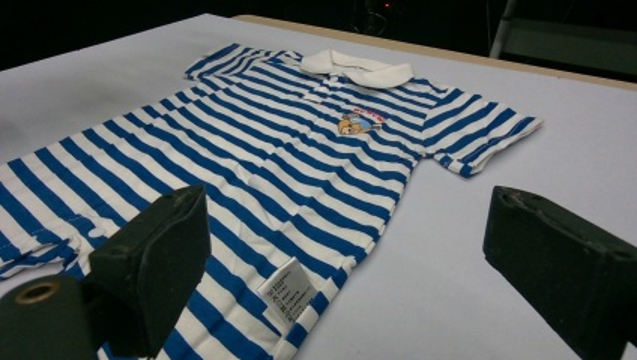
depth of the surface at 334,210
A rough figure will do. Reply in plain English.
The surface at 334,210 appears at a camera distance of 0.22 meters.
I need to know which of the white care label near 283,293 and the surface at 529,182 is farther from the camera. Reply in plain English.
Between the white care label near 283,293 and the surface at 529,182, the greater distance from the camera belongs to the surface at 529,182.
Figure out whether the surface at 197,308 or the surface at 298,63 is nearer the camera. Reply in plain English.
For the surface at 298,63 versus the surface at 197,308, closer to the camera is the surface at 197,308.
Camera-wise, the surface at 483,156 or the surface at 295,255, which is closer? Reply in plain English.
Of the two, the surface at 483,156 and the surface at 295,255, the one nearest the camera is the surface at 295,255.
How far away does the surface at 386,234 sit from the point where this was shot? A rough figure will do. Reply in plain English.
The camera is separated from the surface at 386,234 by 0.20 meters.
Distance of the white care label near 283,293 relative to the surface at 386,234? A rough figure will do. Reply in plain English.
The actual distance between the surface at 386,234 and the white care label near 283,293 is close to 0.08 meters.
